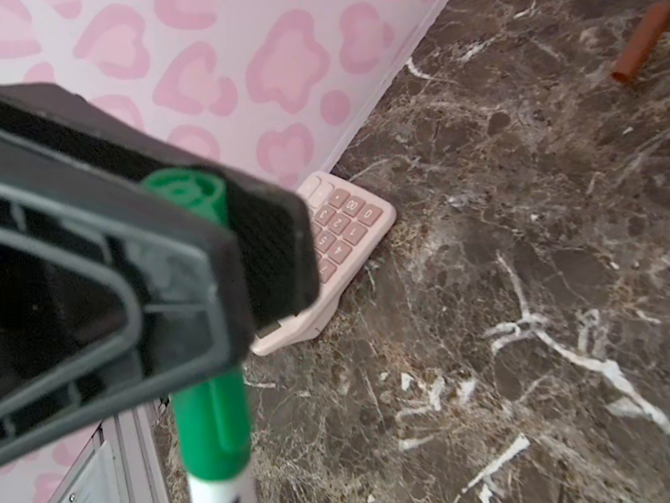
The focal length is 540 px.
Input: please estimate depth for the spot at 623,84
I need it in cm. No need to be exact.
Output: 34
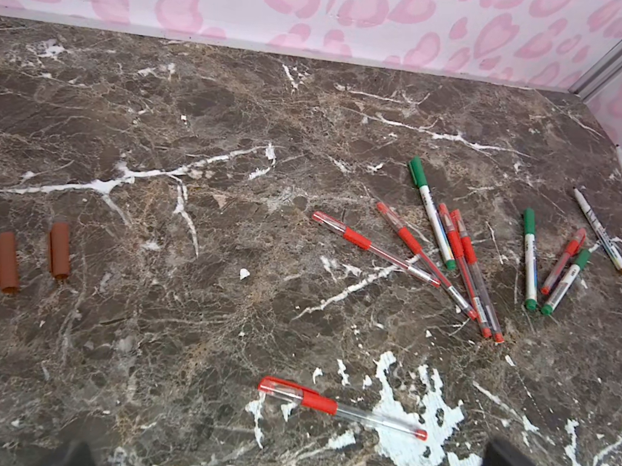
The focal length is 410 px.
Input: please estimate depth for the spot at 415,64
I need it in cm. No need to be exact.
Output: 67
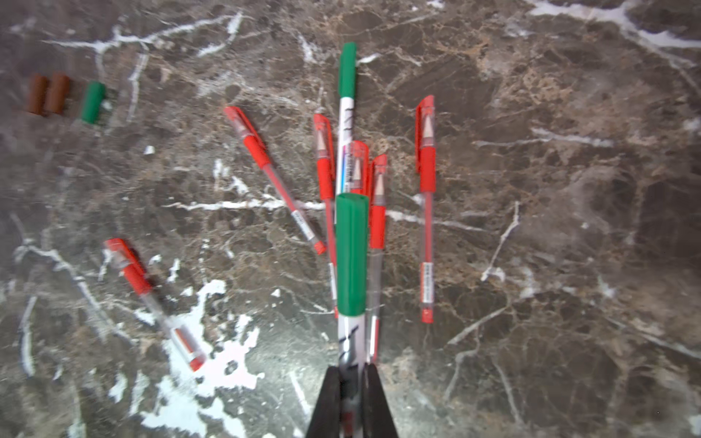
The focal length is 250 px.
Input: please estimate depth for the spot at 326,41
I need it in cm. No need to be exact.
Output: 21
